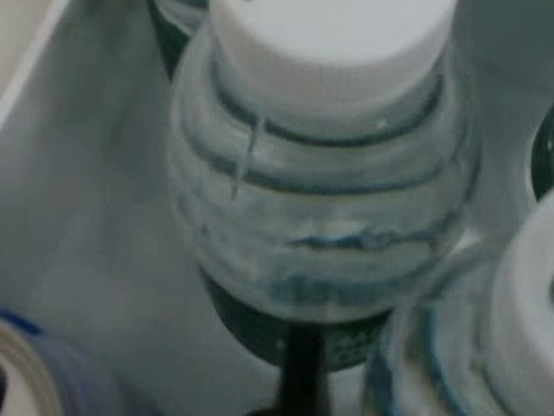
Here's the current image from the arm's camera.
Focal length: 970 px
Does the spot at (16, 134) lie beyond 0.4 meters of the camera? no
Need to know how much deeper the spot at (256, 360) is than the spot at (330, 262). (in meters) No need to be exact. 0.12 meters
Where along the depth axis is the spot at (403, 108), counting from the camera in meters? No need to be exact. 0.14 meters
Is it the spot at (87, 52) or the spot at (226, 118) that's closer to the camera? the spot at (226, 118)
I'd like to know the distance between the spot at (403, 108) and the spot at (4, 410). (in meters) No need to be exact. 0.08 meters
